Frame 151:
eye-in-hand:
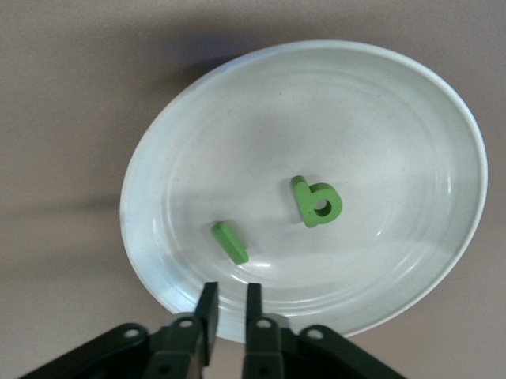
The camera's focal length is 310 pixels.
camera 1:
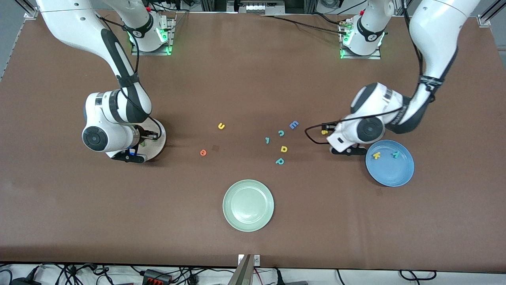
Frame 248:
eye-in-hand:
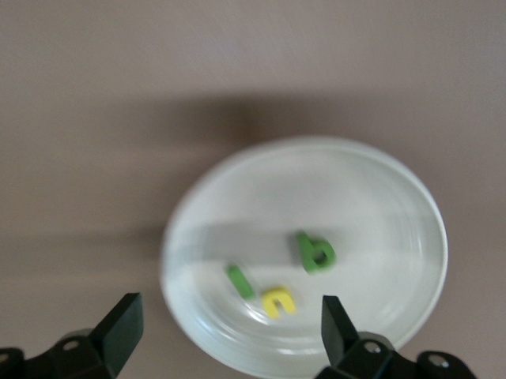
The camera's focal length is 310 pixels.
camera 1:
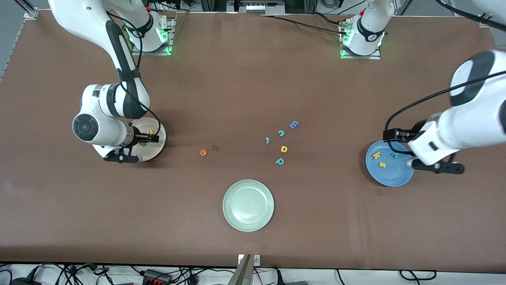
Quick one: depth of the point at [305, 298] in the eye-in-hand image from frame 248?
It's roughly 24.4 centimetres from the lens.
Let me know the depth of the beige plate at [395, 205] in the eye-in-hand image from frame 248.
Around 21.2 centimetres.
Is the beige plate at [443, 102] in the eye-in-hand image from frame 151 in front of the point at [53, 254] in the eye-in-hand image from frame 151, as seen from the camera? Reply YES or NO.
YES
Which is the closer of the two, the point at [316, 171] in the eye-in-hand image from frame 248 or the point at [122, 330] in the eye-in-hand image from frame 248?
The point at [122, 330] in the eye-in-hand image from frame 248, by the look of it.
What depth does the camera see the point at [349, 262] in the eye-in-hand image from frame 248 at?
It's roughly 23.3 centimetres from the lens.
